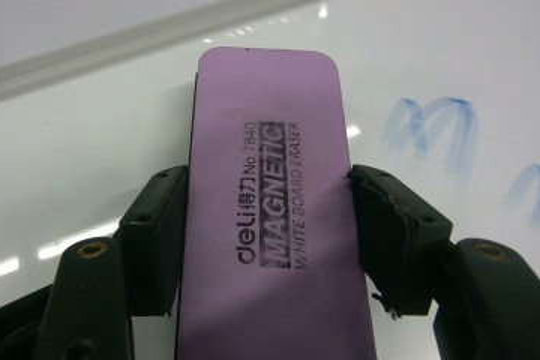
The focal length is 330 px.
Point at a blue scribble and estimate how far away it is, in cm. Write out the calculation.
Position in the image: (429, 119)
Opposite edges: (392, 111), (476, 142)
Size in pixels = √((476 - 392)² + (142 - 111)²) = 90 px
True size ≈ 3.8 cm
Distance = focal length · true size / size in pixels = 330 · 3.8 / 90 = 13.9 cm
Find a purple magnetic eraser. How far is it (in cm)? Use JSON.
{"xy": [275, 305], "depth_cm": 7.7}
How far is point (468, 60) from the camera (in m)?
0.157
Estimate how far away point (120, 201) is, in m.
0.123
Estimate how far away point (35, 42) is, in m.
0.163
